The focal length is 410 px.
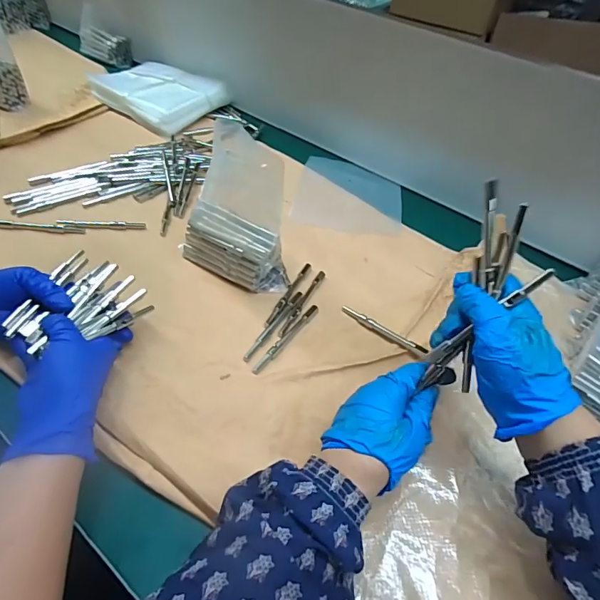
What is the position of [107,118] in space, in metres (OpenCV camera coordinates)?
(-0.359, -0.339, 0.768)

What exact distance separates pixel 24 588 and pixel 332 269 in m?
0.418

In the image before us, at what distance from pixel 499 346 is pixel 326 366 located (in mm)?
185

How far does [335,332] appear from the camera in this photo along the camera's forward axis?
47.1cm

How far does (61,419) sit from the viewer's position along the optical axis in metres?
0.317

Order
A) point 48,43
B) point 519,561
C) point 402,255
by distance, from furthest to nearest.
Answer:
point 48,43, point 402,255, point 519,561

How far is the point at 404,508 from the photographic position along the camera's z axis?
34.5cm

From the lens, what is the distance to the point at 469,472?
0.367 metres

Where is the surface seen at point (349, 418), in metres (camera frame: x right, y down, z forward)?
(0.039, 0.092, 0.320)

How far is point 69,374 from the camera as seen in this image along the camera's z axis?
0.340 metres

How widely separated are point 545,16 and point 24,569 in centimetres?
225.9

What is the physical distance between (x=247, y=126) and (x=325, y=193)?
0.787ft

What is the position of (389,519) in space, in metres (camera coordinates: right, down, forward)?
(0.074, 0.181, 0.339)

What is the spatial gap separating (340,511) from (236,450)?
12.1 centimetres

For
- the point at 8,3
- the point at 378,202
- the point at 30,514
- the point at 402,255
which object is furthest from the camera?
the point at 8,3

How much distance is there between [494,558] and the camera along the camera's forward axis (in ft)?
1.071

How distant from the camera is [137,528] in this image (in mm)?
320

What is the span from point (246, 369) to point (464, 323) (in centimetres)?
22.0

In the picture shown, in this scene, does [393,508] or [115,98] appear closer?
[393,508]

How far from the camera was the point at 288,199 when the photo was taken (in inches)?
24.48

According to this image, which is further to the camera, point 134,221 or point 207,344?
point 134,221

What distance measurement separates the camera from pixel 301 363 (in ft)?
1.432

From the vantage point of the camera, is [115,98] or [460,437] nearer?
[460,437]
